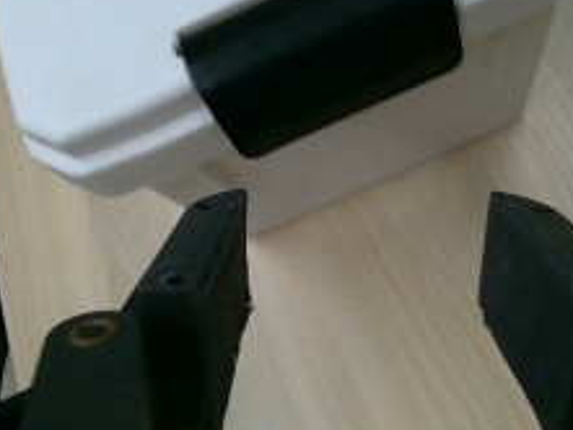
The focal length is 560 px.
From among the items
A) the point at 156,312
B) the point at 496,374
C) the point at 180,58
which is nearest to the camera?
the point at 156,312

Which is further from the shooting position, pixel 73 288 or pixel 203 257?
pixel 73 288

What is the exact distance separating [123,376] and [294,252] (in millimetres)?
214

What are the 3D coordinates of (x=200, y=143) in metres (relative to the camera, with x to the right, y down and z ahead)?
(-0.024, -0.020, 0.158)

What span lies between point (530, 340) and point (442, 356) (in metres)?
0.169

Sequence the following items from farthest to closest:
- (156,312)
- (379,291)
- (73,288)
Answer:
(73,288) → (379,291) → (156,312)

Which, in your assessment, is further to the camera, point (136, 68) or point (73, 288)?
point (73, 288)

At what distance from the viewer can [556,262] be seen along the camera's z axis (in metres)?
0.077

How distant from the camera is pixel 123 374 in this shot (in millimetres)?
63

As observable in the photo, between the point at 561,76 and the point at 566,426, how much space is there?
0.229 metres

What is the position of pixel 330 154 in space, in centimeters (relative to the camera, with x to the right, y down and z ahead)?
(1.7, -2.4, 21.9)

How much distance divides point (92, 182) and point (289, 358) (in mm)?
139

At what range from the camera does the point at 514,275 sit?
90 millimetres

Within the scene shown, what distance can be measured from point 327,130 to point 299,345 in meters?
0.111

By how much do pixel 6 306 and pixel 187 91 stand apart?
22.5 cm

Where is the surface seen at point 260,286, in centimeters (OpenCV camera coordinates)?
(-1.2, 3.4, 27.6)

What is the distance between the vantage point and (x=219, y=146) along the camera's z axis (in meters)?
0.162

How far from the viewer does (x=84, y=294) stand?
301mm

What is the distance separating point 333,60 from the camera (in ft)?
0.465

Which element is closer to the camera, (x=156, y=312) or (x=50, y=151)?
(x=156, y=312)

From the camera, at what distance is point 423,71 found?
0.150 m

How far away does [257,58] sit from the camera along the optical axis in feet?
0.458

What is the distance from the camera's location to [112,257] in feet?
0.991
